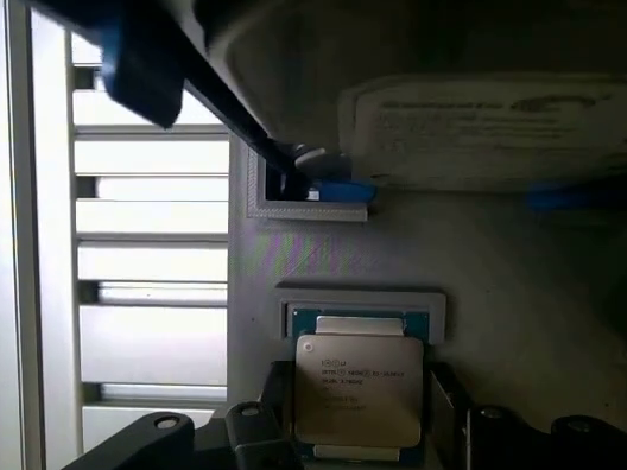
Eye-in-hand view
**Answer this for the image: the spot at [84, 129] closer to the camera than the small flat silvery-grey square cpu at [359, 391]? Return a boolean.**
false

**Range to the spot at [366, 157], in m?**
roughly 0.092 m

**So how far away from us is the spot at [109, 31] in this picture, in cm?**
roughly 3.4 cm

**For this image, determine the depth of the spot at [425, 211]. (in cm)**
roughly 16.1 cm

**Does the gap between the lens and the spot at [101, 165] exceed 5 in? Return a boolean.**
true

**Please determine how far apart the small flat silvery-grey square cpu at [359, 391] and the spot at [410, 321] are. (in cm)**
roughly 2.8 cm

